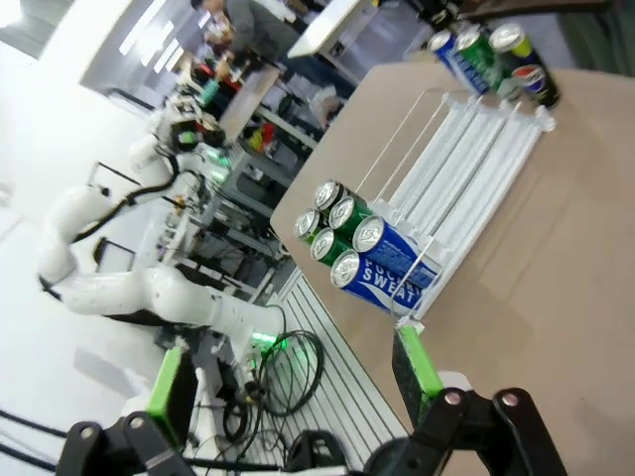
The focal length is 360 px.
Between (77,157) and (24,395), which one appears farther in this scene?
(77,157)

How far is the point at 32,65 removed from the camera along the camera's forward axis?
2.656 metres

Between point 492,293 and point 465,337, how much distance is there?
67 millimetres

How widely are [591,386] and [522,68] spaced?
414 millimetres

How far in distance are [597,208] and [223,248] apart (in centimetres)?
319.1

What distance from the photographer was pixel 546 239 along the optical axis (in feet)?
1.279

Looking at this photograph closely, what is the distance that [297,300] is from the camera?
1.052 metres

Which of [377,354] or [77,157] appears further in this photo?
[77,157]

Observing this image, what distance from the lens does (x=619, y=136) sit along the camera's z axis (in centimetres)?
33.6

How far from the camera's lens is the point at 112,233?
3246 millimetres

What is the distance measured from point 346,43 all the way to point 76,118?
3407 mm

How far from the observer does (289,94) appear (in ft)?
13.622

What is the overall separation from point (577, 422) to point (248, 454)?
87.2 centimetres

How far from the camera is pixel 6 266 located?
2.541m

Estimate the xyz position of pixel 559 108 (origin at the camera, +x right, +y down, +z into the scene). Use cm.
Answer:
(36.7, -20.9, 43.4)

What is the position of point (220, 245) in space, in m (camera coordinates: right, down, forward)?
(-0.900, -0.004, 3.270)

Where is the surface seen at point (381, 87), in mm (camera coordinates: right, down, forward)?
(174, -433, 913)

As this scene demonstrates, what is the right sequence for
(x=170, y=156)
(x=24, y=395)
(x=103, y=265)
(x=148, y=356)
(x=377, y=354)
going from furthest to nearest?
(x=148, y=356), (x=24, y=395), (x=103, y=265), (x=170, y=156), (x=377, y=354)

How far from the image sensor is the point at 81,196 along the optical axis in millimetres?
800

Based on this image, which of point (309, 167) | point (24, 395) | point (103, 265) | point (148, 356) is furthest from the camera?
point (148, 356)

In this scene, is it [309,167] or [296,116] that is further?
[296,116]

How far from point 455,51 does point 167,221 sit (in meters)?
2.706

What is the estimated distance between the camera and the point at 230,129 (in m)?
2.518
